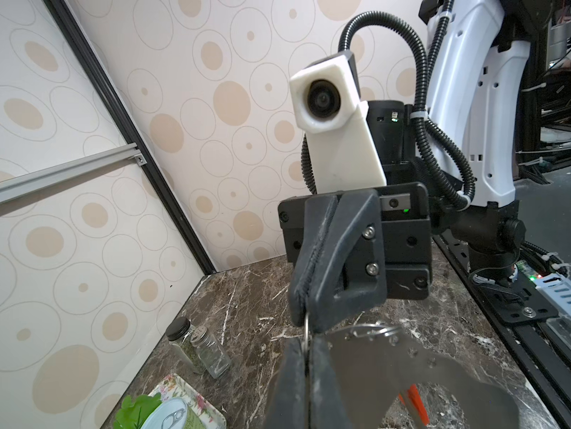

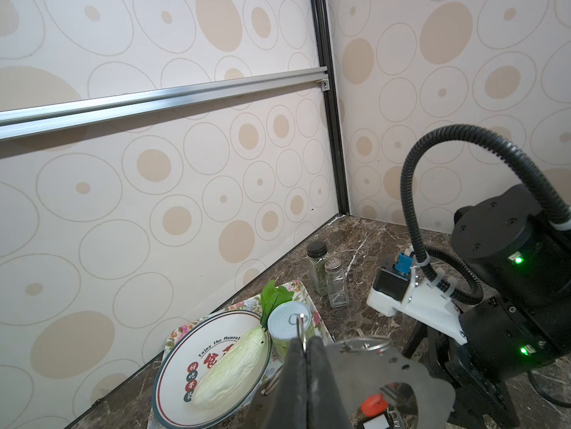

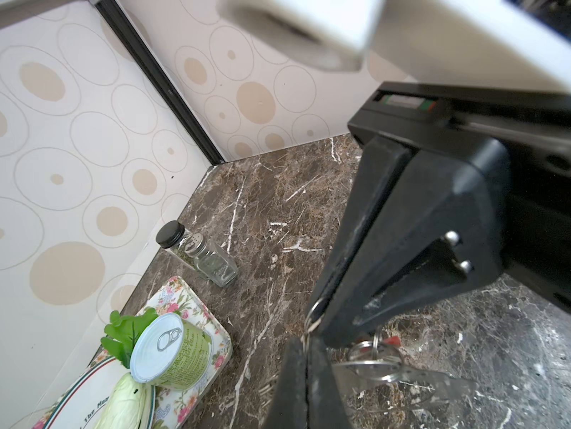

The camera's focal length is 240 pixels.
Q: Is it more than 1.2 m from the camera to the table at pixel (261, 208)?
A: nope
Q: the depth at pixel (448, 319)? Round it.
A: It's 0.24 m away.
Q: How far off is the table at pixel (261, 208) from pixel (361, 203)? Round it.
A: It comes to 0.42 m.
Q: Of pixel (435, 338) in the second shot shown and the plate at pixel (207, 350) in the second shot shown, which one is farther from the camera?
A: The plate at pixel (207, 350) in the second shot shown is the farther one.
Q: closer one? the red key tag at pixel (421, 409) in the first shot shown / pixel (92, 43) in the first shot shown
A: Should be the red key tag at pixel (421, 409) in the first shot shown.
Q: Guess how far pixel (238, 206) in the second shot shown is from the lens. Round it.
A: About 0.62 m.
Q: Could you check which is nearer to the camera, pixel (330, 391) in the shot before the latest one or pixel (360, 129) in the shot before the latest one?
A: Pixel (330, 391) in the shot before the latest one, I think.
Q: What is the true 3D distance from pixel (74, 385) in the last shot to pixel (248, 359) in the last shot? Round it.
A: The distance is about 0.28 m.
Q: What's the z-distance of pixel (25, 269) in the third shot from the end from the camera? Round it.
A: It's about 0.48 m away.
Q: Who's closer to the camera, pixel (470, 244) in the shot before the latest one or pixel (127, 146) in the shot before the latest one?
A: Looks like pixel (470, 244) in the shot before the latest one.
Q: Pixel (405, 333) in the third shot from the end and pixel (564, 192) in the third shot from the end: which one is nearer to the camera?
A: Pixel (405, 333) in the third shot from the end is the nearer one.
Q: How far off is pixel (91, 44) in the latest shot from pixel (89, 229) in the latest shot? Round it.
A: It's about 0.35 m.
